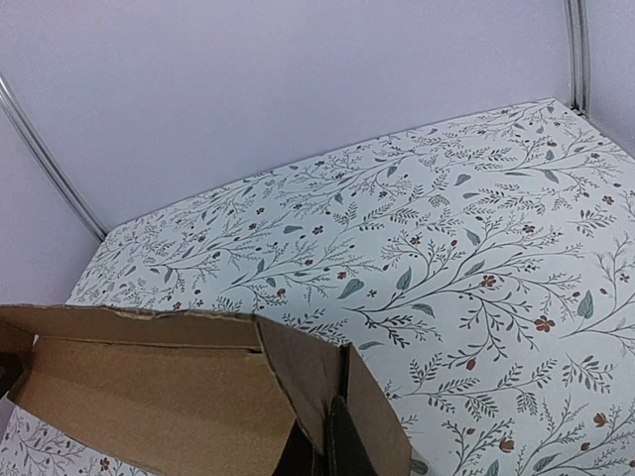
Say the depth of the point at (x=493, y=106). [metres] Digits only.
0.558
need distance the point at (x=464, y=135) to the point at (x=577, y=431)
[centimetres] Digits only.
47.8
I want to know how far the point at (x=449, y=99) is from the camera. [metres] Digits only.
0.561
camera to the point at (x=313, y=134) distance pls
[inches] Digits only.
24.7
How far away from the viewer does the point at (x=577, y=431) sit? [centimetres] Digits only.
17.6
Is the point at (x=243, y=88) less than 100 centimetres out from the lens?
Yes.
